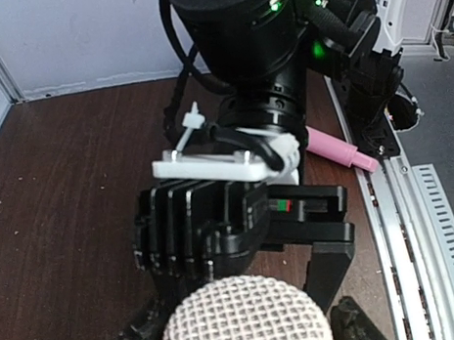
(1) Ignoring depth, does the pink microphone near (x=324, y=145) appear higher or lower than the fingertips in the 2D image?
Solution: higher
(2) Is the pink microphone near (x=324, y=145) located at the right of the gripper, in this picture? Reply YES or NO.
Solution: YES
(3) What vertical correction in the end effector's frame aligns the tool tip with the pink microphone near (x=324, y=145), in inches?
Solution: down: 4.2 in
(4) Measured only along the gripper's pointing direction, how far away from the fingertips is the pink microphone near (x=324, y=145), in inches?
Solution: 14.3 in
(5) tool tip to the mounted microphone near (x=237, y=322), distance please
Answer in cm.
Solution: 2.8 cm
